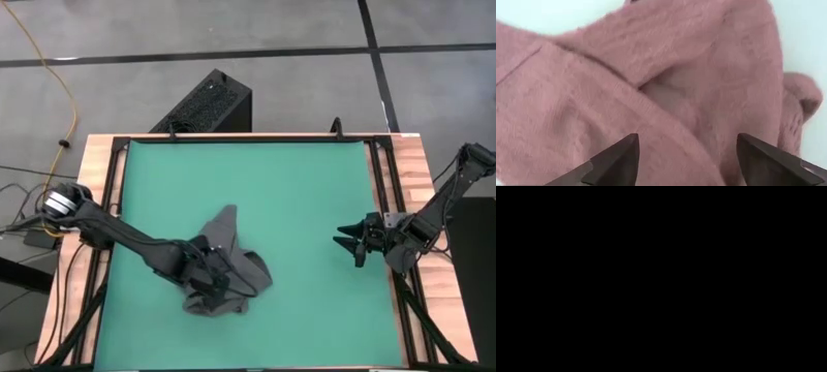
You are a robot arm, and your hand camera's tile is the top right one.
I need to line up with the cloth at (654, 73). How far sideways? My estimate is 20 mm left.
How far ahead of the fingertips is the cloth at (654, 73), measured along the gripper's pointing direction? Looks like 53 mm.
